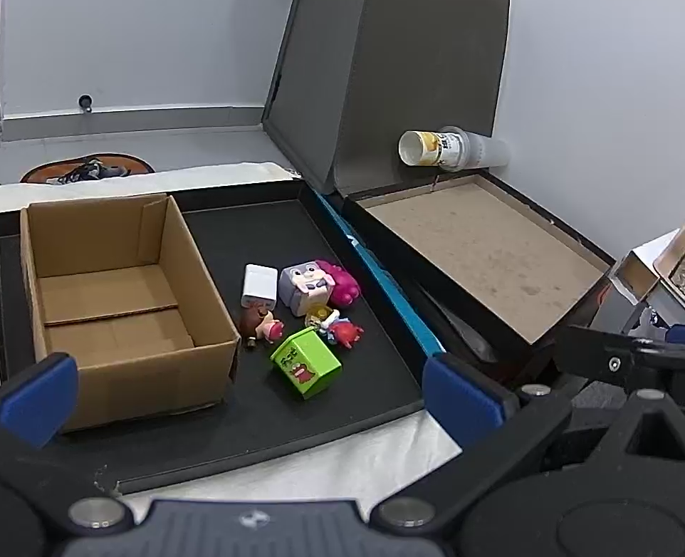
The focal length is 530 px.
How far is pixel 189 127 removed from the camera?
1.729m

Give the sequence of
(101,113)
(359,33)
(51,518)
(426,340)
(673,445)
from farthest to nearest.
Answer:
(101,113)
(359,33)
(426,340)
(673,445)
(51,518)

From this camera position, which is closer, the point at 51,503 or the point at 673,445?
the point at 51,503

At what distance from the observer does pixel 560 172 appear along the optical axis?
1008 mm

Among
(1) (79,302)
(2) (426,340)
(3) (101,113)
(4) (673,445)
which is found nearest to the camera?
(4) (673,445)

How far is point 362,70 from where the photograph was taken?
84.5 centimetres

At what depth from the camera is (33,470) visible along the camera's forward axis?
63mm

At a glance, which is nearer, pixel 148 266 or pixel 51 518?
pixel 51 518

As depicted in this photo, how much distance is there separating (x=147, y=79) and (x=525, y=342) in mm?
1419

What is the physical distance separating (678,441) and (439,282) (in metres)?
0.640

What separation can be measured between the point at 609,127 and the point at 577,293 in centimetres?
32.4

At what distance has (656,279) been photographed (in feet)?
1.429

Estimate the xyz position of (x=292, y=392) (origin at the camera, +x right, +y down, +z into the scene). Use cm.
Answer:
(-4.8, 11.4, 52.0)

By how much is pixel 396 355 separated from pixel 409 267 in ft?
0.578

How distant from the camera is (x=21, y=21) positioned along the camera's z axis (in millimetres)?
1172

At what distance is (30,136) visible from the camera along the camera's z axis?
139.9 cm

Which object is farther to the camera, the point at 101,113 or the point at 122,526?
the point at 101,113

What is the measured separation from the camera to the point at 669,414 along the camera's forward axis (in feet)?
0.278

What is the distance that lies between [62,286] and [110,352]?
0.101 meters

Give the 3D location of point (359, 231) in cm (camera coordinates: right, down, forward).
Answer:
(2.6, -6.9, 79.6)

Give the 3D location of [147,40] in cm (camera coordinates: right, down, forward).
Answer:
(-58.2, -72.9, 143.5)

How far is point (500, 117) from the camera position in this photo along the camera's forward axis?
1093 millimetres

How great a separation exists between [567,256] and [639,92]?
337 mm
